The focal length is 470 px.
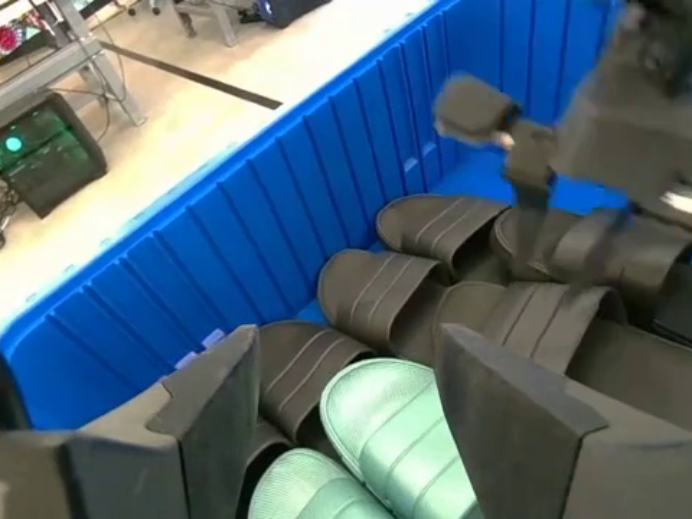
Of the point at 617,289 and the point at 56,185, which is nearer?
the point at 617,289

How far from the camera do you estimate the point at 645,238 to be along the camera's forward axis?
0.359 meters

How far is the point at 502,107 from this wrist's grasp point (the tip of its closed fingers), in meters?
0.192

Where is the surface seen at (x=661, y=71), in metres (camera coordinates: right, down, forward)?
(0.131, -0.079, 0.206)

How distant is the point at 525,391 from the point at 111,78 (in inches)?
122.01

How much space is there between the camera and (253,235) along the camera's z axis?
409mm

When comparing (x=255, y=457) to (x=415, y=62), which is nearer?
(x=255, y=457)

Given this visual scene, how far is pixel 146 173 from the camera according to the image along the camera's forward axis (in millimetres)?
2383

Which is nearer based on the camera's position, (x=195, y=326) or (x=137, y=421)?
(x=137, y=421)

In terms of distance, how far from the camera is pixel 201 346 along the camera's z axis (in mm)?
418

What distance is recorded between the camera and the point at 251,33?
10.755 feet

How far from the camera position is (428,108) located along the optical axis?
0.518 metres

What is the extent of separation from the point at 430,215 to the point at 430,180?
0.369 feet

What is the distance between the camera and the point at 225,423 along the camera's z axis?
73 mm

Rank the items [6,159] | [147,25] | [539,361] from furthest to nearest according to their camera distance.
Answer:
[147,25] > [6,159] > [539,361]

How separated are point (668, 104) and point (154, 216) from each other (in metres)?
0.309

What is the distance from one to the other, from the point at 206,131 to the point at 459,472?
2530 millimetres

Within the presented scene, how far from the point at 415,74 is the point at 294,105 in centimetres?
15.3

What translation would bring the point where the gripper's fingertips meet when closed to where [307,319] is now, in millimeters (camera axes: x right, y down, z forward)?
(-42, 43, 379)

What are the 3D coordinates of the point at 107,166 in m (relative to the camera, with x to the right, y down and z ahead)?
(-1.350, -0.526, 2.531)

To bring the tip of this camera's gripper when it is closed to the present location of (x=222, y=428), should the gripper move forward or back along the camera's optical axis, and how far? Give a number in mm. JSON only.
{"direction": "back", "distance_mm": 39}

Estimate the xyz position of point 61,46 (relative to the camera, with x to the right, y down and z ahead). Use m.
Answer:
(-1.577, -1.180, 2.453)

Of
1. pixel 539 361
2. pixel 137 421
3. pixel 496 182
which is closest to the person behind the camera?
pixel 137 421

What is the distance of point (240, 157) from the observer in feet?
1.226

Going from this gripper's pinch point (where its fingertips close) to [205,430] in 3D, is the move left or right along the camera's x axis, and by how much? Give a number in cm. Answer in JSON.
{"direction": "left", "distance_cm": 2.0}

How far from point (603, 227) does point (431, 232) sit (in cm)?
14.0

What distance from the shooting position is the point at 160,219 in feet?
1.128
